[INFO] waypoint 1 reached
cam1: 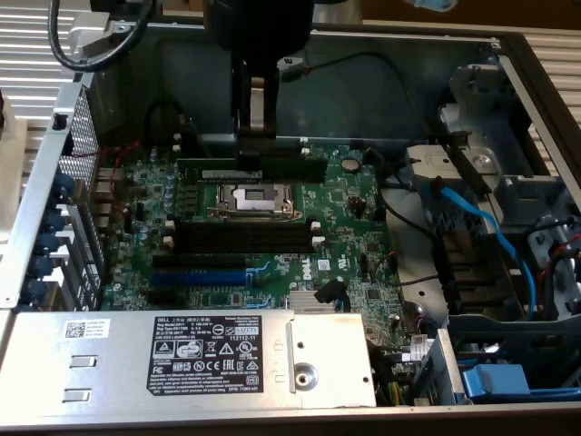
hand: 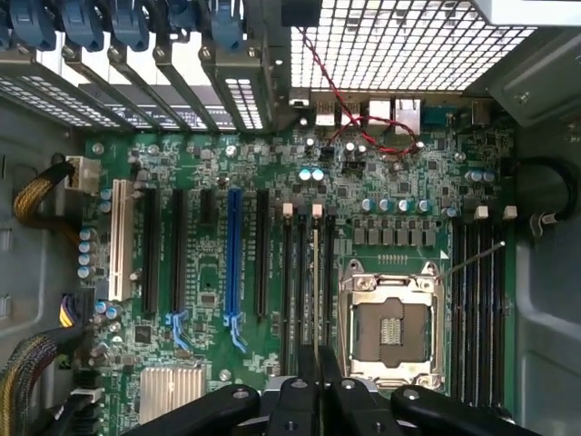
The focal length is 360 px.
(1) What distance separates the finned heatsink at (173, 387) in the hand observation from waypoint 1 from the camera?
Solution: Approximately 25.7 centimeters
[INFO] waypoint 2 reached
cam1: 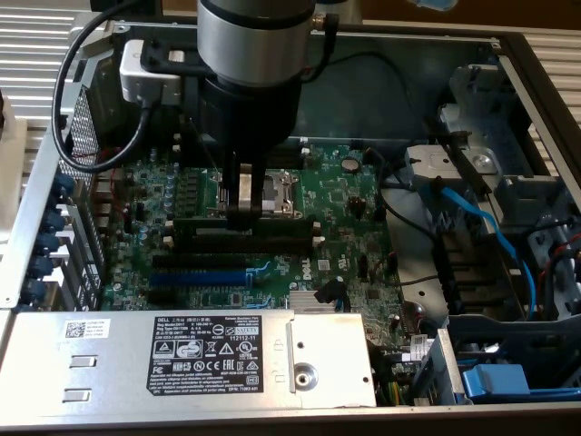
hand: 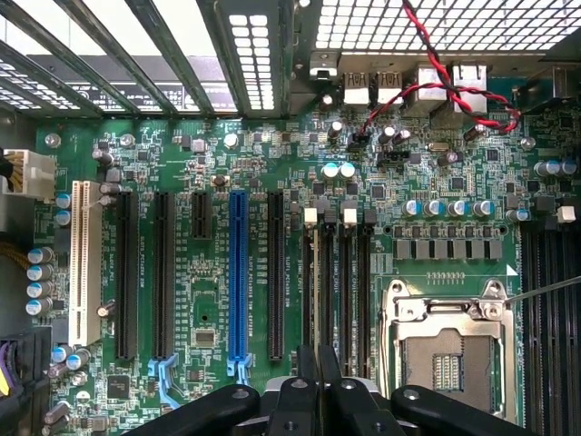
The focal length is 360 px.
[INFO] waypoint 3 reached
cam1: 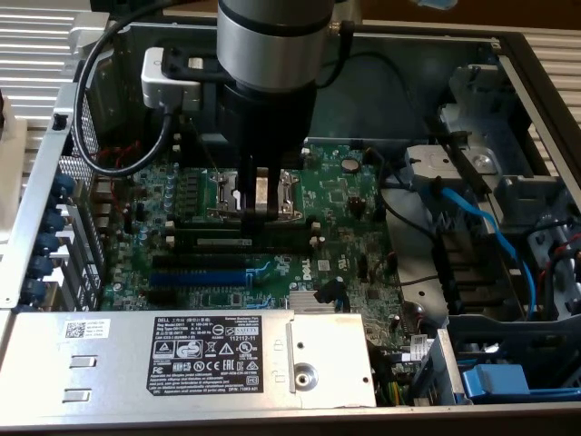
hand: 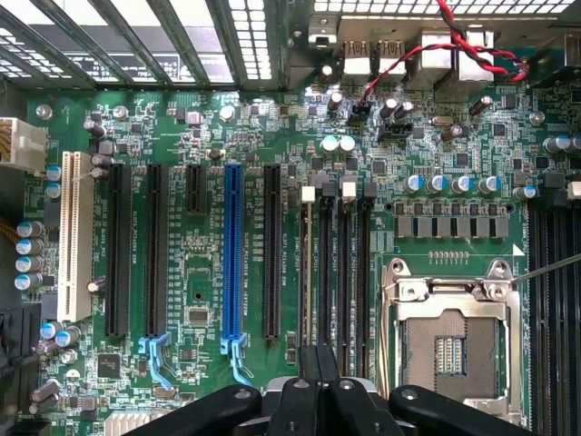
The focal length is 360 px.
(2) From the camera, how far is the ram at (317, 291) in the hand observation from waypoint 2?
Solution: Approximately 19.9 centimeters
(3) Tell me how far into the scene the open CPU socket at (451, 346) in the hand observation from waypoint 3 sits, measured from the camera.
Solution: Approximately 19.0 centimeters
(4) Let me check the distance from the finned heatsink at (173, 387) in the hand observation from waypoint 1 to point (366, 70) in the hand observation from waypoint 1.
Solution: Approximately 24.9 centimeters
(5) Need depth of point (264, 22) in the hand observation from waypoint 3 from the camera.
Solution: Approximately 13.4 centimeters
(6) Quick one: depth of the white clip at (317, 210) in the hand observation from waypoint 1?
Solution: Approximately 24.6 centimeters
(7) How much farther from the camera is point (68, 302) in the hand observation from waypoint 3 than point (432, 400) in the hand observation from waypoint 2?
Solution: 8.6 centimeters
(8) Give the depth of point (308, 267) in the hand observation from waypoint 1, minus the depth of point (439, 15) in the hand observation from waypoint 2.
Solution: 12.1 centimeters
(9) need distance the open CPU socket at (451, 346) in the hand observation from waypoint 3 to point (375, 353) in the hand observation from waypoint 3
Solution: Approximately 4.1 centimeters
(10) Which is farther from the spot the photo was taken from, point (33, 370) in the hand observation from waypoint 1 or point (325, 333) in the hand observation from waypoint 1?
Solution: Point (325, 333) in the hand observation from waypoint 1
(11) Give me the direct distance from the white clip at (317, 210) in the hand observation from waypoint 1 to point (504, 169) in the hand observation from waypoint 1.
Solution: Approximately 14.7 centimeters
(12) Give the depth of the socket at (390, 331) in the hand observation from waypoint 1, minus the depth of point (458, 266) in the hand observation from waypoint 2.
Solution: 5.9 centimeters
